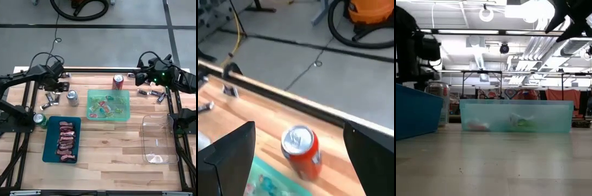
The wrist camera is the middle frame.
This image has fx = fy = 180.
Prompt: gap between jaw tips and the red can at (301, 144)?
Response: 186 millimeters

